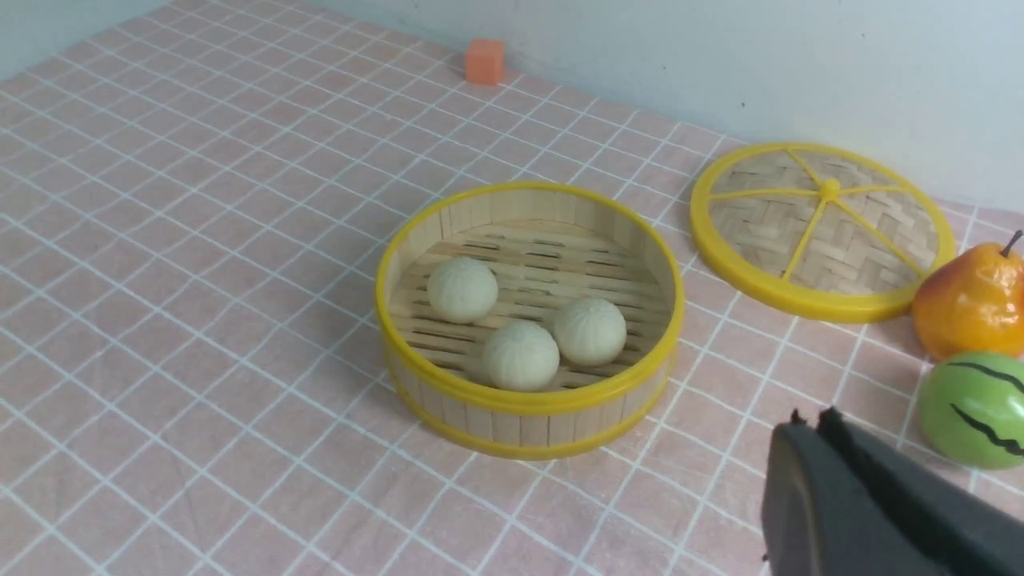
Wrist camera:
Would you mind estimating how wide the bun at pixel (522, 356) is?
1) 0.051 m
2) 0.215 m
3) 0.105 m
1
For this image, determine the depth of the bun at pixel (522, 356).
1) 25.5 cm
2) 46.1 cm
2
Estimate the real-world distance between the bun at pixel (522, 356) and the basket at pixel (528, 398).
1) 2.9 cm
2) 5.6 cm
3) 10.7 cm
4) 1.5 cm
1
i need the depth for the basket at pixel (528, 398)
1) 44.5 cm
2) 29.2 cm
1
